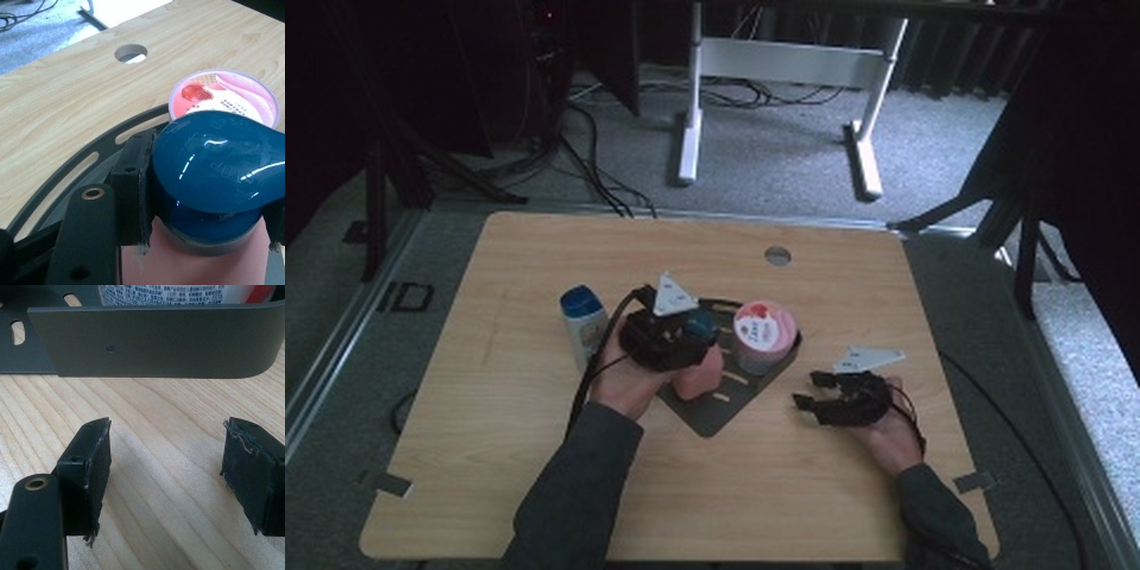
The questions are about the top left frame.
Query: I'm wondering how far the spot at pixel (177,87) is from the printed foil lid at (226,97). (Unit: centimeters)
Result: Measured in 3D, the distance from the printed foil lid at (226,97) to the spot at pixel (177,87) is 4.6 cm.
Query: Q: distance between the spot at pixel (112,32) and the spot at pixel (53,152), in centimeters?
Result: Measured point to point, the spot at pixel (112,32) and the spot at pixel (53,152) are 24.5 cm apart.
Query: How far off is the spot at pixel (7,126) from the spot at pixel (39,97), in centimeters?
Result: The 3D distance between the spot at pixel (39,97) and the spot at pixel (7,126) comes to 5.3 cm.
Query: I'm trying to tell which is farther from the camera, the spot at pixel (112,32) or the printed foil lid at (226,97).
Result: Given the spot at pixel (112,32) and the printed foil lid at (226,97), the farther one from the lens is the spot at pixel (112,32).
